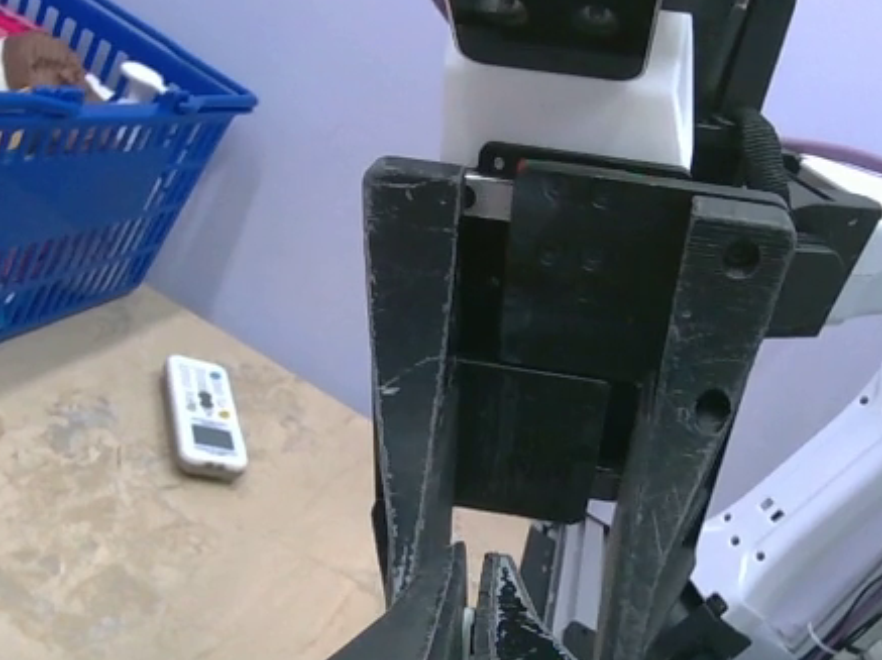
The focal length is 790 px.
To fit around the slim white remote control, the fingers should spread 5.0 centimeters.
